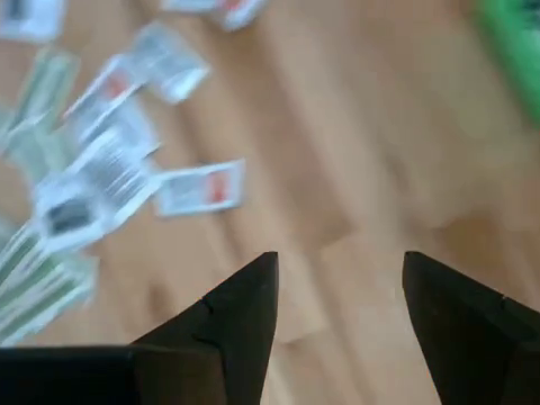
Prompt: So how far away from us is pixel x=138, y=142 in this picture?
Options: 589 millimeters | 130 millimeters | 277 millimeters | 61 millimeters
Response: 277 millimeters

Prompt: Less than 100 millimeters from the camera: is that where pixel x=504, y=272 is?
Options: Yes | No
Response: No

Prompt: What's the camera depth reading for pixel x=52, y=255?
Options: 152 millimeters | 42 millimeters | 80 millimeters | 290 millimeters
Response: 290 millimeters

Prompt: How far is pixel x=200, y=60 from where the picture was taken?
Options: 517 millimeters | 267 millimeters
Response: 267 millimeters

